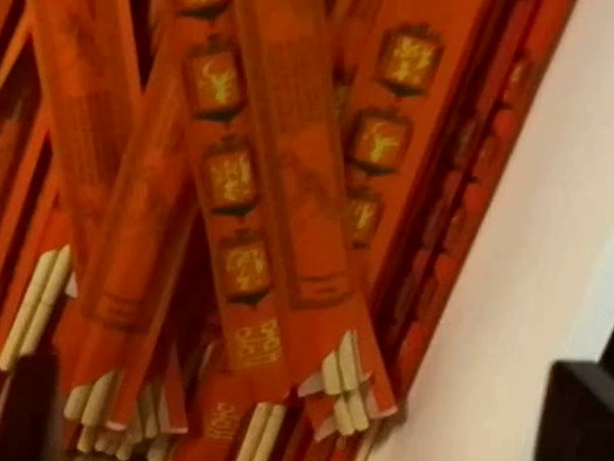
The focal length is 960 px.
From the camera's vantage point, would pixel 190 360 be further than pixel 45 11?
Yes

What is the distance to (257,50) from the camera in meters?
0.264

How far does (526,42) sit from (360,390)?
0.382 ft

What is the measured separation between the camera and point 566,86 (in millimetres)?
300

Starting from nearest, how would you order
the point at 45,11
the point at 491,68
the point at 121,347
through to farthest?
the point at 45,11 → the point at 121,347 → the point at 491,68

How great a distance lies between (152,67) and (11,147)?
0.154ft

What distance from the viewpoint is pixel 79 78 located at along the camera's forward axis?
0.259m

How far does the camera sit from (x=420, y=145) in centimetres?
30.0

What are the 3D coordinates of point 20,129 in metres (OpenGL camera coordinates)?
(-0.082, 0.030, -0.270)

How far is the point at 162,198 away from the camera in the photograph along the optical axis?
27.1 cm

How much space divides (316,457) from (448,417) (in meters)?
0.049

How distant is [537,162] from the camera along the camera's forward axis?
0.997 feet

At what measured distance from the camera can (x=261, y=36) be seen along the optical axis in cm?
26.3

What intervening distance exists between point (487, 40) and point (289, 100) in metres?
0.073

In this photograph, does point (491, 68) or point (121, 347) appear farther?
point (491, 68)

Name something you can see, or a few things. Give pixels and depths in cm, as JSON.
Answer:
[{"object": "white drawer", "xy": [598, 252], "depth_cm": 27.3}]

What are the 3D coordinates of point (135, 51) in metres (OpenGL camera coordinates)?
(-0.048, 0.050, -0.270)

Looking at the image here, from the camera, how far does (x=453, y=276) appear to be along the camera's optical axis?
322 millimetres
